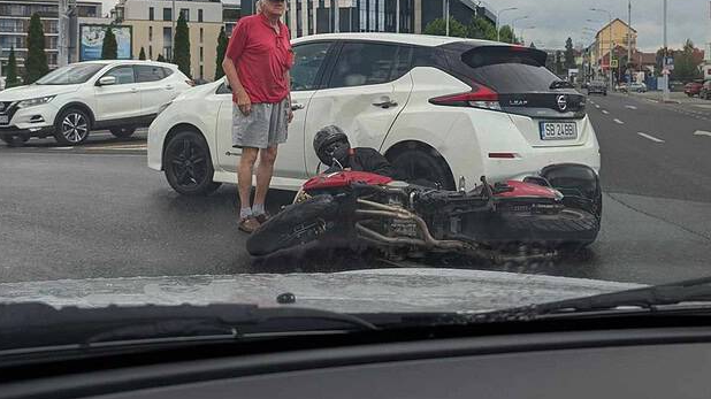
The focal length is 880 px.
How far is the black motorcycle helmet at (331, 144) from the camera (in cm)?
671.9
